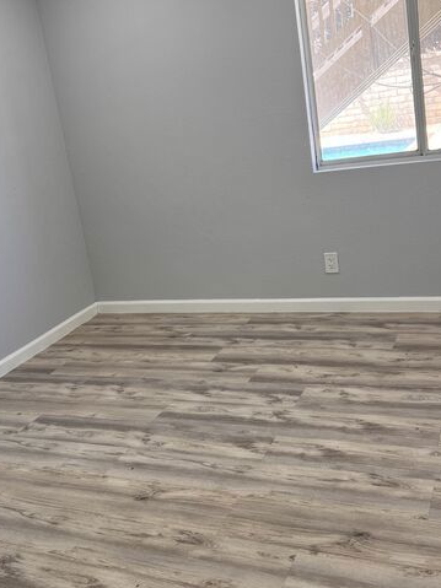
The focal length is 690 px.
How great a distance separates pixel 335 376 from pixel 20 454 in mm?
1505

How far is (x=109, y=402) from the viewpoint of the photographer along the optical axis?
3.42m

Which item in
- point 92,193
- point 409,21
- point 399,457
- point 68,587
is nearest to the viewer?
point 68,587

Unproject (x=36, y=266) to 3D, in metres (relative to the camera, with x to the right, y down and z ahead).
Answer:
(-1.17, -0.17, 4.30)

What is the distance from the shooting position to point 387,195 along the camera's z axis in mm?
3886

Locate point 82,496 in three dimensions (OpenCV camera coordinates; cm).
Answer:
(-52, 76, 262)

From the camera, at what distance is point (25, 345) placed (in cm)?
421

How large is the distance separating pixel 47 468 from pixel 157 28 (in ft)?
8.72

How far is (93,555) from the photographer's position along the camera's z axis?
7.44ft

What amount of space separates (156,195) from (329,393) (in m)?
1.92

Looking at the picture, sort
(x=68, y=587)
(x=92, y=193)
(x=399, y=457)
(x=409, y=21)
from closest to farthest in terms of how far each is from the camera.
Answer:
(x=68, y=587), (x=399, y=457), (x=409, y=21), (x=92, y=193)

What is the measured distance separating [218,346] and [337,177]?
1198mm

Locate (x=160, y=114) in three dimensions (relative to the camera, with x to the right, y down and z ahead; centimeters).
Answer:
(-38, -113, 426)

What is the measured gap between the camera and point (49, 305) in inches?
175

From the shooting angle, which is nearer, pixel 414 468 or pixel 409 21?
pixel 414 468

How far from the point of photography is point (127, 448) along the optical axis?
2.93m

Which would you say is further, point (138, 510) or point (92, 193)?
point (92, 193)

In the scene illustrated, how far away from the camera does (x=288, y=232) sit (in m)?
4.19

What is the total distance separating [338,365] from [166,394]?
87 cm

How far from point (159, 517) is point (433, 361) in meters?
1.62

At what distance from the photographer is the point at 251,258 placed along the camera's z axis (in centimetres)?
434

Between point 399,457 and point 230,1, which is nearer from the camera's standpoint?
point 399,457

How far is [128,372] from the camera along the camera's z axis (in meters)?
3.77
